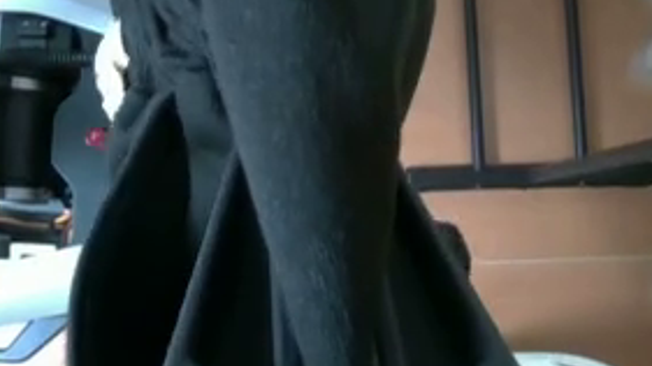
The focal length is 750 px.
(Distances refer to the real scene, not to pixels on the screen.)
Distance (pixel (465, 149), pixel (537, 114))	120 mm
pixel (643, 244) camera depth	1195 mm
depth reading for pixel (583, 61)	1187 mm
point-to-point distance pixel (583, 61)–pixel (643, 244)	295 mm
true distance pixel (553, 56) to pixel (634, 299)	393 mm
